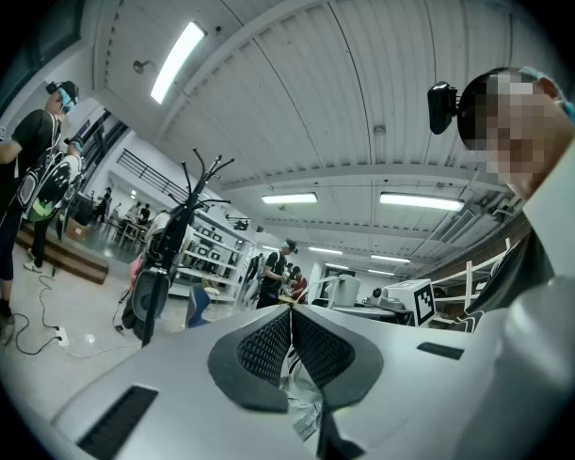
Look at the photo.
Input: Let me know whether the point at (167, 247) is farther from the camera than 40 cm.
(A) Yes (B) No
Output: (A) Yes
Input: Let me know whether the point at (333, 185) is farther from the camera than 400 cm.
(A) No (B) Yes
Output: (A) No
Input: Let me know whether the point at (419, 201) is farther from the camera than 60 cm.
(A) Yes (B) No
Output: (A) Yes
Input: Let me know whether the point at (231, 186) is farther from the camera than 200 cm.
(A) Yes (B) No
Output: (A) Yes
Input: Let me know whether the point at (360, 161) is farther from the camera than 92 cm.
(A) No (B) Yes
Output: (B) Yes
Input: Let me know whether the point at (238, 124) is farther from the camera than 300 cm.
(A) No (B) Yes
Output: (A) No
